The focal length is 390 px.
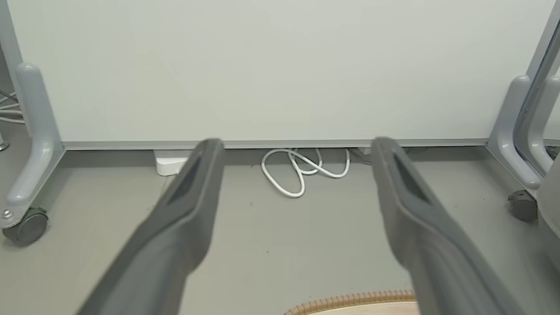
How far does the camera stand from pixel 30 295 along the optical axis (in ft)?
2.027

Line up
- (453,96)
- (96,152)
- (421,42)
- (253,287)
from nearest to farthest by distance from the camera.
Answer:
(253,287) < (421,42) < (453,96) < (96,152)

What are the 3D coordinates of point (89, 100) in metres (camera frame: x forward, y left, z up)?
(0.741, 0.351, 0.106)

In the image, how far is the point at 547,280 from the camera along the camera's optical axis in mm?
660

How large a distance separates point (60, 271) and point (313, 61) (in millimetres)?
548

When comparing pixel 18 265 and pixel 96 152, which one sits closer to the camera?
pixel 18 265

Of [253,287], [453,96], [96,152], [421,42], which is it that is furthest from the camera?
[96,152]

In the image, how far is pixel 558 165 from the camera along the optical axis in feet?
1.961

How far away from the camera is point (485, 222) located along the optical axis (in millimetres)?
766

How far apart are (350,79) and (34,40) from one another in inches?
22.01

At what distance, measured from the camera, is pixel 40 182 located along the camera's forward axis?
717 millimetres

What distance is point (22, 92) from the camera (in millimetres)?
703

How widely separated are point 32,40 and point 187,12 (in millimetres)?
266

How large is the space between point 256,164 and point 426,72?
1.351ft

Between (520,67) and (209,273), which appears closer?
(209,273)

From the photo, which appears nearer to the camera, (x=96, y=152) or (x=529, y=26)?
(x=529, y=26)

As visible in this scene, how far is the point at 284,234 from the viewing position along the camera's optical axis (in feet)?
2.390

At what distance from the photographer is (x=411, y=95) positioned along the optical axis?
0.779 m

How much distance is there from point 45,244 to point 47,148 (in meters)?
0.184

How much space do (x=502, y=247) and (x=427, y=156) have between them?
0.921ft

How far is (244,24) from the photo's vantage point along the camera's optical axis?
669 mm

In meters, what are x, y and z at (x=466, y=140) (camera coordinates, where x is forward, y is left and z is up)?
(0.864, -0.429, 0.038)

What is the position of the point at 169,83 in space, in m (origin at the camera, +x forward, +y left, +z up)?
(0.730, 0.201, 0.138)
